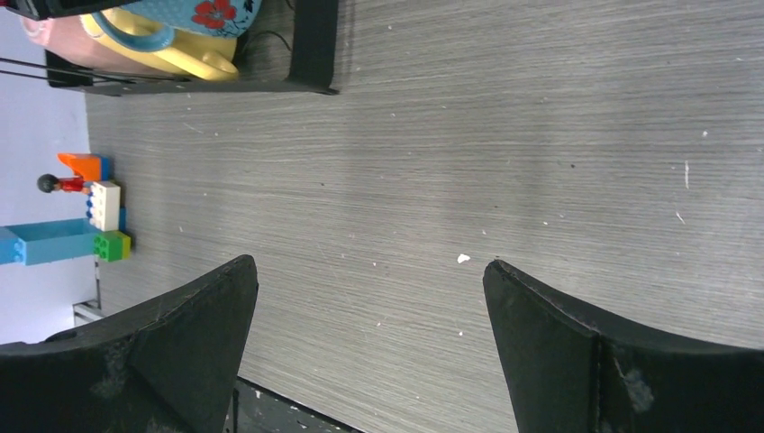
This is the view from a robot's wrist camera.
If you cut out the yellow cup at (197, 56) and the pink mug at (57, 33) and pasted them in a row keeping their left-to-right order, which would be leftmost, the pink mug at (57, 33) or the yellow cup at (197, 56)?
the pink mug
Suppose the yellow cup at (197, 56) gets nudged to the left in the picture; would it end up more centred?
no
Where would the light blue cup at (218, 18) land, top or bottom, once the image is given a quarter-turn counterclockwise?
bottom
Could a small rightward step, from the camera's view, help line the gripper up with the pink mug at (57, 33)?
no
